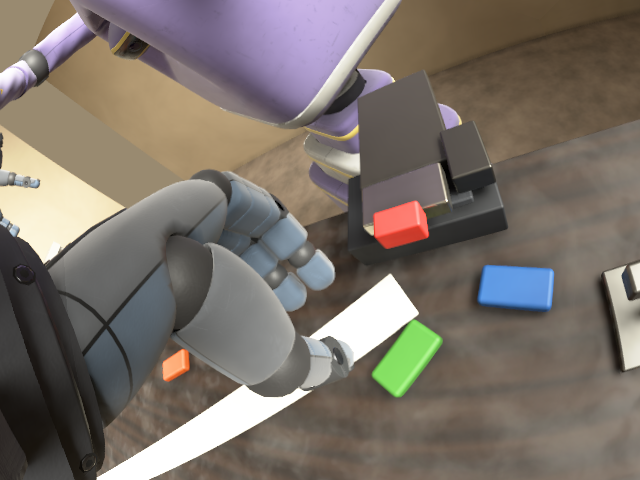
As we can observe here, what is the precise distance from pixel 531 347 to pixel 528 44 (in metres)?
1.724

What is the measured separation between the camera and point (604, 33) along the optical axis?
3.044ft

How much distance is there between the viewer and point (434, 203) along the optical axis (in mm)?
196

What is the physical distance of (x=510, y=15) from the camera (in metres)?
1.115

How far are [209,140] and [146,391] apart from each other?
1.888 meters

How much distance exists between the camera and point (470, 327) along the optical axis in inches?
8.35

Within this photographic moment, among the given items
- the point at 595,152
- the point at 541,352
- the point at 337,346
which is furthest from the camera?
the point at 595,152

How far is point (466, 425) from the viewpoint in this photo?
18.0 cm

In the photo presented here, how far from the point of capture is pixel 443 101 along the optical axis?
1.368 meters

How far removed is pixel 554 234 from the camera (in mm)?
200

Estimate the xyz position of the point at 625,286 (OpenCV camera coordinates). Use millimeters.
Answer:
(134, 20, 97)

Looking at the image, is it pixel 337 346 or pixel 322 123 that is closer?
pixel 337 346

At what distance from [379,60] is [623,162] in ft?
5.061

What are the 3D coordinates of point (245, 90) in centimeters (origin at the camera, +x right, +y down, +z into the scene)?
(-9.6, -19.2, 38.2)

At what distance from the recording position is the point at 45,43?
1.466 ft

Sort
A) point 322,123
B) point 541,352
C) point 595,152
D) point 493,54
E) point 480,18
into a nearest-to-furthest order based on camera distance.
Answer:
point 541,352 → point 595,152 → point 322,123 → point 480,18 → point 493,54

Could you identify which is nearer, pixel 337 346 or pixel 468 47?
pixel 337 346

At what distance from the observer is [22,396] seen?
0.024 metres

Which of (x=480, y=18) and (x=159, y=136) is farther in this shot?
(x=159, y=136)

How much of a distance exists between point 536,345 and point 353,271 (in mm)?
171

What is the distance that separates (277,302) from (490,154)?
1.260m

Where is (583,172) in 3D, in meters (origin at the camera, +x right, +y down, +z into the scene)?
(0.214, -0.055, 0.201)

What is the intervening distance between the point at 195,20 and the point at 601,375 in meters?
0.483
